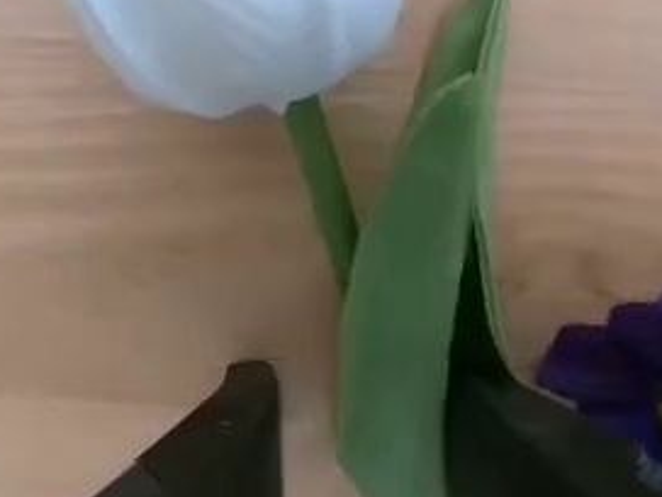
1. What depth does the camera see the point at <580, 383> at, in metres?
Approx. 0.102 m.
2. distance from camera to the point at <344, 459>, in metres?
Approx. 0.100 m.
3. Q: distance between the point at <546, 6> and the point at <49, 451>, in metres?
Approx. 0.088 m.
4. How much distance lies between the point at <344, 459> and the point at <573, 101>, point to point, in metres?
Approx. 0.053 m.
5. The point at <546, 6> and the point at <234, 454>: which of them is farther from the lens?
The point at <546, 6>.
6. Find the real distance, not the image one, between the point at <234, 454> and the point at <166, 354>. Measure in metres.
Approx. 0.035 m.
7. Let me know the depth of the point at <49, 451>. Measure in metres.
Approx. 0.108 m.
